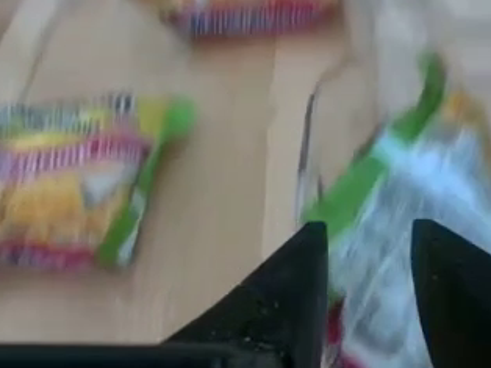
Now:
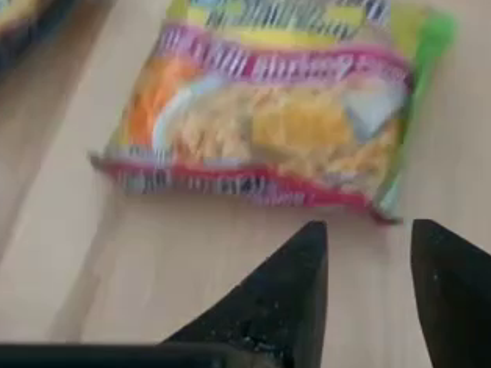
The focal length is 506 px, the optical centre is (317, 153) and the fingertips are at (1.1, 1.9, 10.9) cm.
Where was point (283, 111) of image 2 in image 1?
[32, 195]
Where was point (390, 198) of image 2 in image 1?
[124, 250]
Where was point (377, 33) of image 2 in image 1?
[122, 122]
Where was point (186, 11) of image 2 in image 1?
out of view
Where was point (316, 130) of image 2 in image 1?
[55, 206]
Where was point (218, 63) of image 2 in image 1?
out of view
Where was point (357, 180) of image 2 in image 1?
[82, 239]
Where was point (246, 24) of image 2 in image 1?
[20, 132]
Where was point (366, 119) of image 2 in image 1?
[95, 192]
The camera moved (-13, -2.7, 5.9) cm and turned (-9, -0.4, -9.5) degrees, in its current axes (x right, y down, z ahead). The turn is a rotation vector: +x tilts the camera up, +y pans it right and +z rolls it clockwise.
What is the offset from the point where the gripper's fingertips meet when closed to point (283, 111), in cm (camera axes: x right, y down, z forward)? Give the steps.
Same point in image 1: (32, 195)
Lens distortion: small
Without the rotation = (32, 195) rotated by (9, 0.4, 9.5) degrees = (38, 68)
Disparity in x = 38 - 283 = -245 px
Pixels from centre = 38 - 317 = -279 px
Depth = (focal length × move right - pixels from centre × move ahead) / disparity = (506 × (-13) - (-279) × 5.9) / (-245) = (-6578 - (-1646.1)) / (-245) = -4931.9 / (-245) = 20.1 cm
Right of the camera = (x - centre x) × depth / focal length = (283 - 317) × 20.1 / 506 = -1.4 cm
Down from the camera = (y - centre y) × depth / focal length = (111 - 153) × 20.1 / 506 = -1.7 cm
Offset = (right, down, depth) - fingertips = (-1.4, -1.7, 20.1) - (1.1, 1.9, 10.9) = (-2.5, -3.6, 9.2) cm
Would the fingertips close on that exact spot? no
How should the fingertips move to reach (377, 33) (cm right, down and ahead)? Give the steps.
Same point in image 1: (122, 122)
Lens distortion: small
Without the rotation = (122, 122) rotated by (9, 0.4, 9.5) degrees = (135, 9)
Disparity in x = 135 - 377 = -242 px
Pixels from centre = 135 - 317 = -182 px
Depth = (focal length × move right - pixels from centre × move ahead) / disparity = (506 × (-13) - (-182) × 5.9) / (-242) = (-6578 - (-1073.8)) / (-242) = -5504.2 / (-242) = 22.7 cm
Right of the camera = (x - centre x) × depth / focal length = (377 - 317) × 22.7 / 506 = 2.7 cm
Down from the camera = (y - centre y) × depth / focal length = (33 - 153) × 22.7 / 506 = -5.4 cm
Offset = (right, down, depth) - fingertips = (2.7, -5.4, 22.7) - (1.1, 1.9, 10.9) = (1.6, -7.3, 11.8) cm
Would the fingertips close on that exact spot? no
